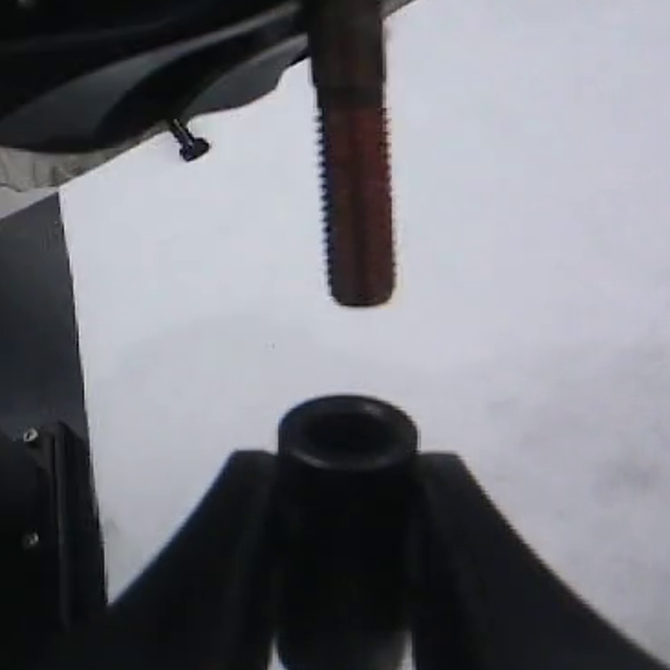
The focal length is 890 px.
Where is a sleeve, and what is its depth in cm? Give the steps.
Location: (346, 559)
Edges: (287, 542), (409, 547)
Apparent span = √((409 − 287)² + (547 − 542)²) = 122 px
Real span ≈ 1.5 cm
Distance = focal length × real span ÷ apparent span = 890 × 1.5 ÷ 122 = 10.9 cm
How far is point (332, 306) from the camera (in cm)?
50.1
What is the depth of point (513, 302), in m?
0.453
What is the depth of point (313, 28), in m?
0.102
